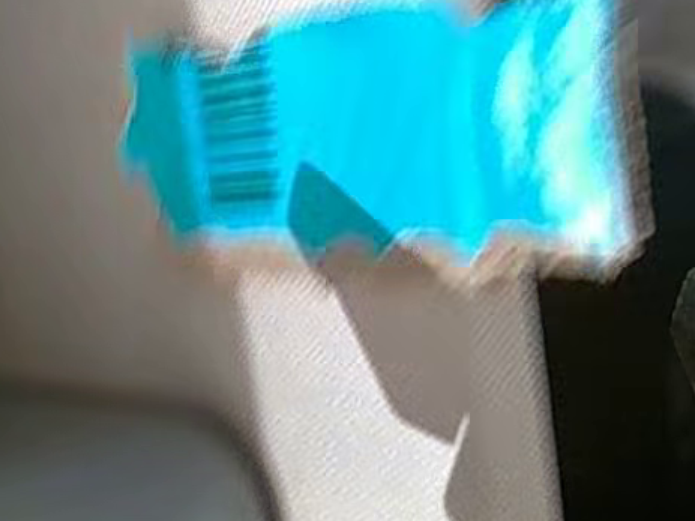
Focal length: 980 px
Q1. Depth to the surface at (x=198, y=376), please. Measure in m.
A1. Approx. 0.27 m.

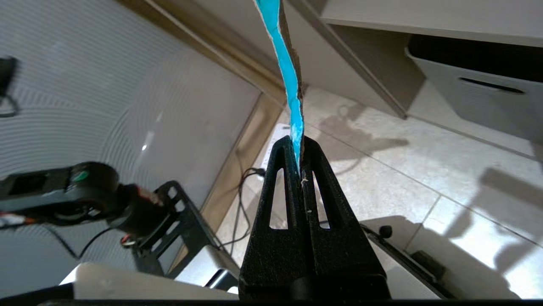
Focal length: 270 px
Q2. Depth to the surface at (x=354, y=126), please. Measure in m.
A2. Approx. 0.88 m.

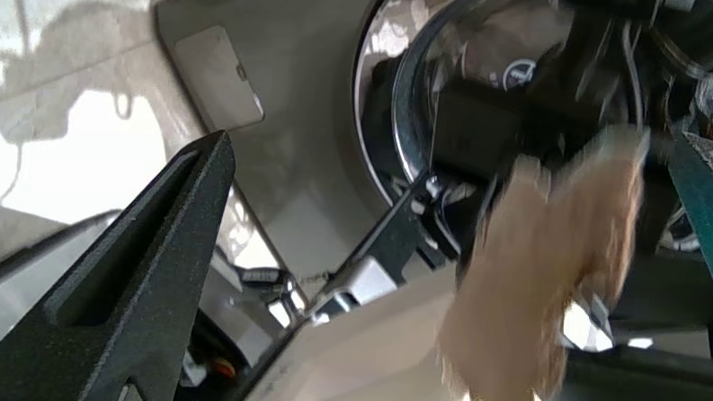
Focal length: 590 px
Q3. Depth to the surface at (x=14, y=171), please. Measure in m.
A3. Approx. 0.79 m.

